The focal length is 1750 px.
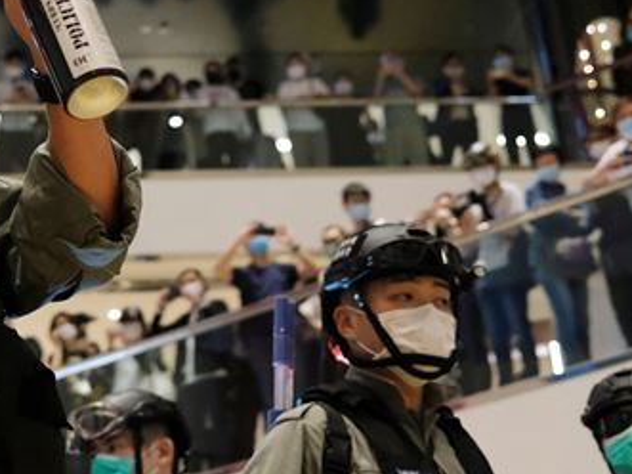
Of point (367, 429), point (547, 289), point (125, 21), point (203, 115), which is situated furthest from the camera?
point (125, 21)

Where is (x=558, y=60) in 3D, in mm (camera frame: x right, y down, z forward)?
(2531, -1852, 18616)

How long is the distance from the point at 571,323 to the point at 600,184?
31.1 inches

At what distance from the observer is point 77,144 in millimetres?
2568

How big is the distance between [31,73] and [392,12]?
55.1 feet

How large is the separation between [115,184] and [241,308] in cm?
779

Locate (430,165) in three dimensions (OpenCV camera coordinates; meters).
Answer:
(1.04, -0.65, 16.06)

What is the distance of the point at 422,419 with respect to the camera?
3755mm

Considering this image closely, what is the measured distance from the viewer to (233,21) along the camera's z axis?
19.2 m

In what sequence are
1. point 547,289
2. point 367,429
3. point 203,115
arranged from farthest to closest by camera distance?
point 203,115 > point 547,289 > point 367,429

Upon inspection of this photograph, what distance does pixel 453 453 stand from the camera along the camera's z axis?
3.76 meters

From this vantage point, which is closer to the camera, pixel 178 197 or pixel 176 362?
pixel 176 362

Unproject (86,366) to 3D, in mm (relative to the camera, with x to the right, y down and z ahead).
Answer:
(-1394, 786, 10597)

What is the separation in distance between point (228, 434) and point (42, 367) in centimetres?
745

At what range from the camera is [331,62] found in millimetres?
19620

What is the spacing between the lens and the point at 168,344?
10.4 m

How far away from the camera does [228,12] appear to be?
1900cm

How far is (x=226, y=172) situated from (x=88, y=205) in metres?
13.6

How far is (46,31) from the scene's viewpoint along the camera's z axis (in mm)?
2341

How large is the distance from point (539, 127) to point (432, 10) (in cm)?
398

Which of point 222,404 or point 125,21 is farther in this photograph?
point 125,21

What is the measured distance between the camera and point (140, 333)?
39.3 ft

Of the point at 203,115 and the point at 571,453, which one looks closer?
the point at 571,453
